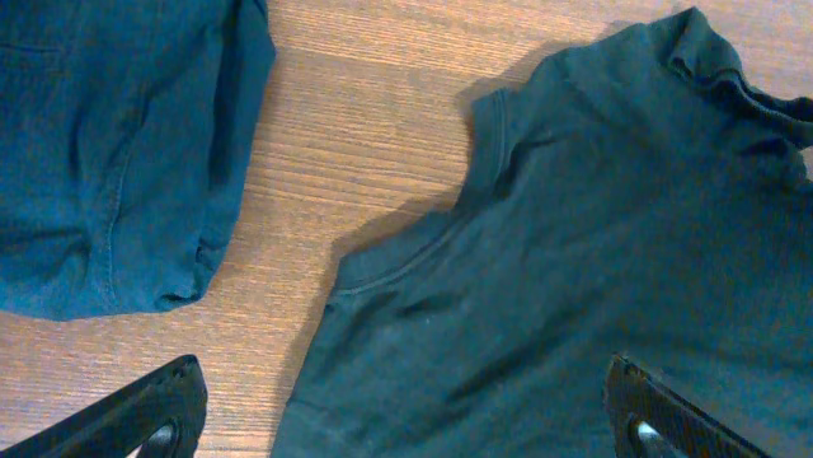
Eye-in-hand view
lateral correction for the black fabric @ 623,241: right
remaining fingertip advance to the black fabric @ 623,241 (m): 0.176
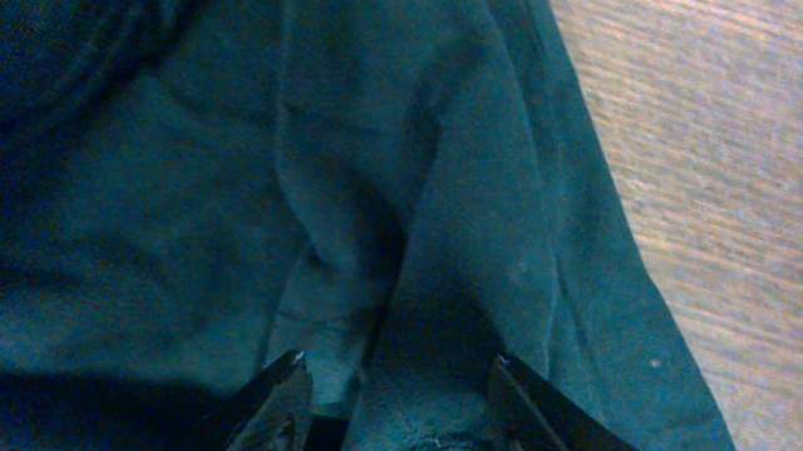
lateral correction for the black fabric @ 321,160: left
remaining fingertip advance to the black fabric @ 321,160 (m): 0.034
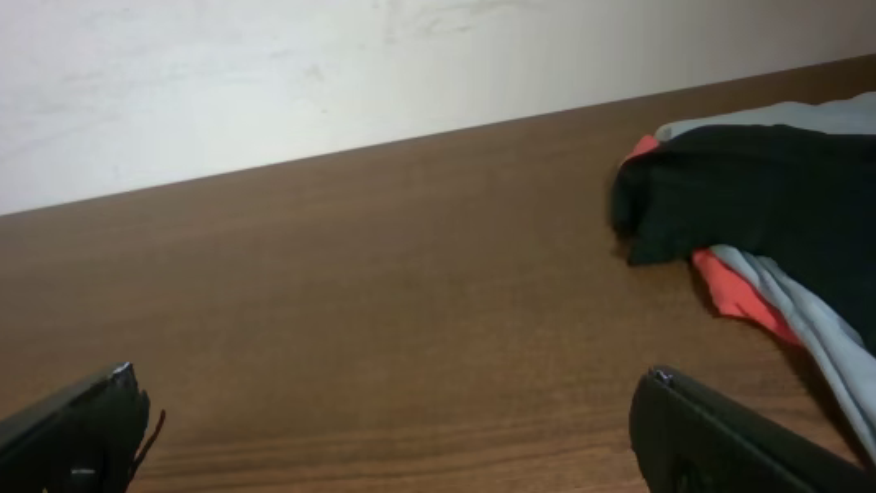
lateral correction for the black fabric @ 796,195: right
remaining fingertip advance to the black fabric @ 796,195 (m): 0.238
